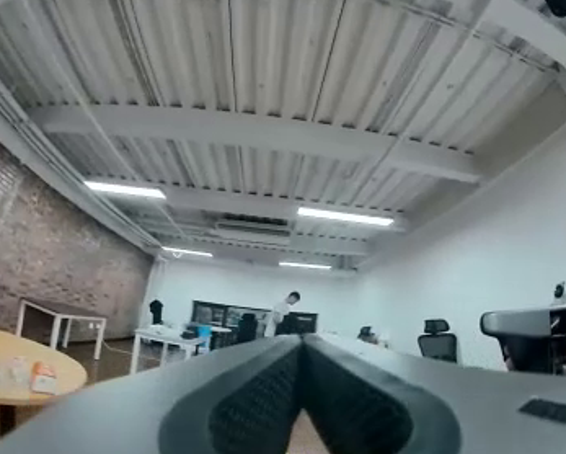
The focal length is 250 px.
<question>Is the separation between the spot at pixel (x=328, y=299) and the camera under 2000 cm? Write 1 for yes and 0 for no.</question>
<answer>1</answer>
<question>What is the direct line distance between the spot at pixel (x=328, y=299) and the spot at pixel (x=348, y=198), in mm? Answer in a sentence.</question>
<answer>The actual distance between the spot at pixel (x=328, y=299) and the spot at pixel (x=348, y=198) is close to 5940 mm.</answer>
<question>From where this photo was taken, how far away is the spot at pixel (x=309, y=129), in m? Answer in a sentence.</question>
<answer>From where the picture was taken, the spot at pixel (x=309, y=129) is about 3.733 m away.</answer>
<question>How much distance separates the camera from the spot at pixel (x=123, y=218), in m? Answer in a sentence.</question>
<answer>The camera is separated from the spot at pixel (x=123, y=218) by 7.854 m.</answer>
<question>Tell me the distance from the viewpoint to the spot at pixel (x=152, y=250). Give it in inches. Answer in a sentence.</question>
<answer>The distance between the lens and the spot at pixel (x=152, y=250) is 424.6 in.</answer>
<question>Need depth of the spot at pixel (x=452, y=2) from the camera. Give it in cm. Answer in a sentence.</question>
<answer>From the viewpoint of this photo, the spot at pixel (x=452, y=2) is 149.1 cm away.</answer>
